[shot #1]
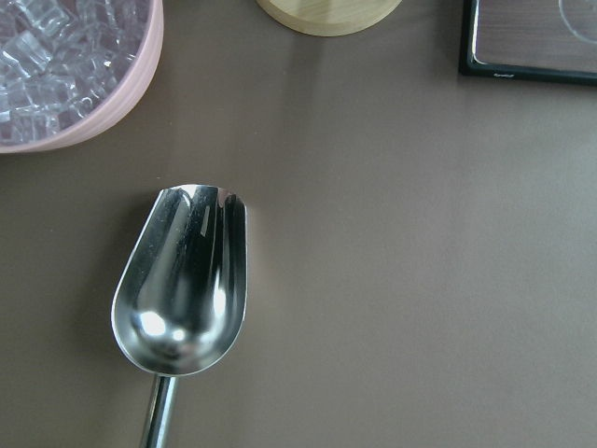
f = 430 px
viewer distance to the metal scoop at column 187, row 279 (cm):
34
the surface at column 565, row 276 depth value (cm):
35
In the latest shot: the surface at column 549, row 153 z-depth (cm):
36
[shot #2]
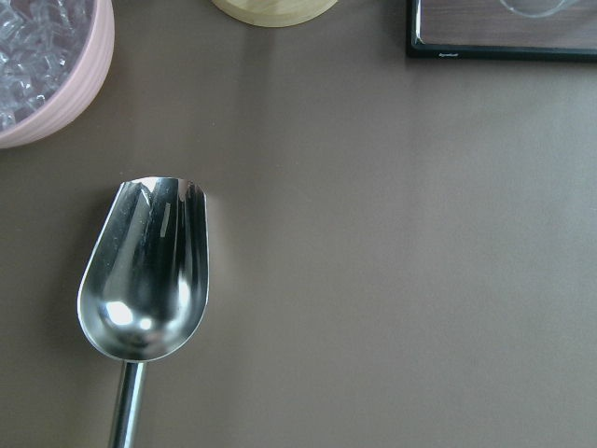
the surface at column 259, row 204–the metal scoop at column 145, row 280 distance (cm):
11
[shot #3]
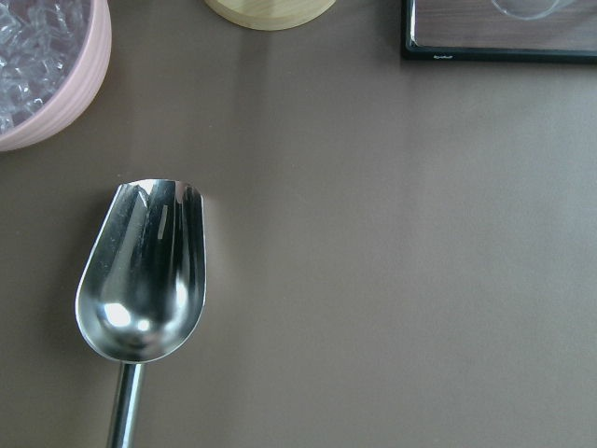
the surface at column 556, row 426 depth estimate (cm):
36
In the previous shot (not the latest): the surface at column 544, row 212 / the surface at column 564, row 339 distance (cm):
11
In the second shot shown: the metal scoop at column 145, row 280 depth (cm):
35
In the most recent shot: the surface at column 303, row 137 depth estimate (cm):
37
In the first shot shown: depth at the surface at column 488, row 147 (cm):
36
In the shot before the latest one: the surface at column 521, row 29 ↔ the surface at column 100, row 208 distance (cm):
39
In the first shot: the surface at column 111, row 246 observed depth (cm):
36
